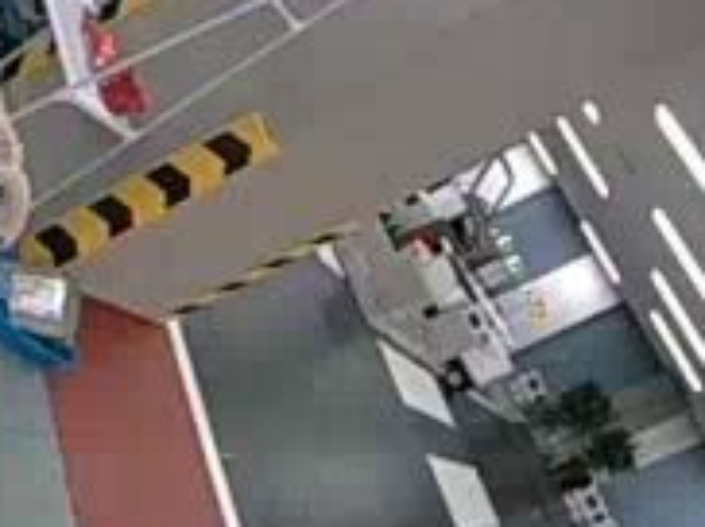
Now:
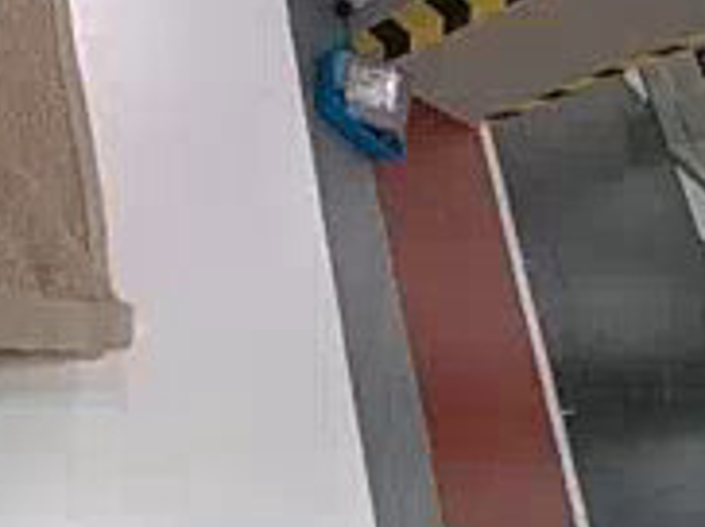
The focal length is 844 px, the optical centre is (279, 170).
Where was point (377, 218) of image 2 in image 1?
[49, 432]
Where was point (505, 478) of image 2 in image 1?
out of view
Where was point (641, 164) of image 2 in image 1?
[340, 341]
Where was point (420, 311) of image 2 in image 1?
out of view
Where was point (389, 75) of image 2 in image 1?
[55, 283]
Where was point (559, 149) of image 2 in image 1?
[255, 334]
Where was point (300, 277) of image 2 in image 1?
out of view
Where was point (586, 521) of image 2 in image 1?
out of view
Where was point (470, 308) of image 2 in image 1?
[160, 513]
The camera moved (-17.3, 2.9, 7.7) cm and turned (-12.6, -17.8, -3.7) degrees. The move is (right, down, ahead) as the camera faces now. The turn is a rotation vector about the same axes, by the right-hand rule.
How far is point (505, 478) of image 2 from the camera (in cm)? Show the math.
Same point in image 1: out of view, so can't triangulate
Depth: about 233.1 cm
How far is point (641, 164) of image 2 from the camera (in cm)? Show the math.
Same point in image 1: (340, 341)
Lens distortion: small
Without the rotation = (340, 341) rotated by (12.6, 17.8, 3.7) degrees = (609, 170)
Shift in x = 609 - 641 = -32 px
Pixels from centre = 609 - 279 = 330 px
Depth = (focal length * move right - pixels from centre * move ahead) / shift = (844 * (-17.3) - 330 * 7.7) / (-32) = (-14601.2 - 2541) / (-32) = -17142.2 / (-32) = 535.7 cm
